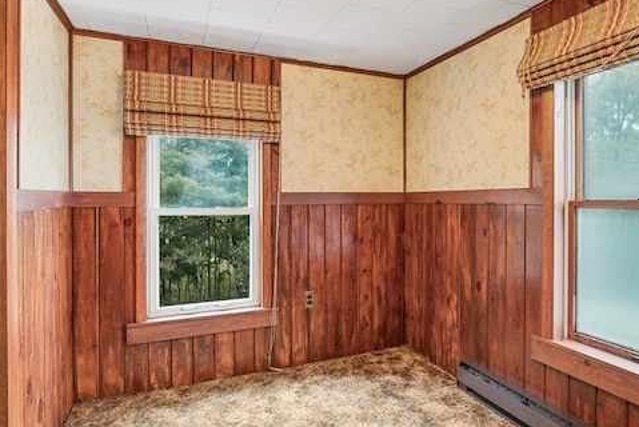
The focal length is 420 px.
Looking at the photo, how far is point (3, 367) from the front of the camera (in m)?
1.71

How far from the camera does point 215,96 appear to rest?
293 cm

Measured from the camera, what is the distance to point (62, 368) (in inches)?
98.0

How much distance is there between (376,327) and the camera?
349 centimetres

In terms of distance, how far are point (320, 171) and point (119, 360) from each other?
187 cm

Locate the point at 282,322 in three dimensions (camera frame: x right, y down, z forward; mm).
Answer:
(-270, 812, 3215)

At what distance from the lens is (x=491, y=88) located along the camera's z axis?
8.34ft

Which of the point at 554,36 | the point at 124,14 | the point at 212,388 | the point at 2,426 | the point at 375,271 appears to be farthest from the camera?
the point at 375,271

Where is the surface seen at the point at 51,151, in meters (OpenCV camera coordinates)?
(-1.39, -0.33, 2.29)

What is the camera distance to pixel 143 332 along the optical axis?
2859 millimetres

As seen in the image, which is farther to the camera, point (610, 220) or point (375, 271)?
point (375, 271)

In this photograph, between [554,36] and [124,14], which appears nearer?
[554,36]

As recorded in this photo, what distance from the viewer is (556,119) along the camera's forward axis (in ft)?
6.91

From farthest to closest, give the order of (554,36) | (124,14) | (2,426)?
(124,14) > (554,36) > (2,426)

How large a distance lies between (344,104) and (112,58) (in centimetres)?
163

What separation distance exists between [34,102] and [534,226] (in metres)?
2.58

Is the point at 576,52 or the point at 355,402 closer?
the point at 576,52

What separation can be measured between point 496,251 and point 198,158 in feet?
6.92

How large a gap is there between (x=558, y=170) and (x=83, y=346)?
297cm

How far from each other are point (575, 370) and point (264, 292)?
6.65 ft

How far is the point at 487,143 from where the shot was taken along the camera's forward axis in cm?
260

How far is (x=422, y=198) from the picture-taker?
3.31 metres

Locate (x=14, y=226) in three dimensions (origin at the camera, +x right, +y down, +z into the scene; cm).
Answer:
(-120, 5, 176)
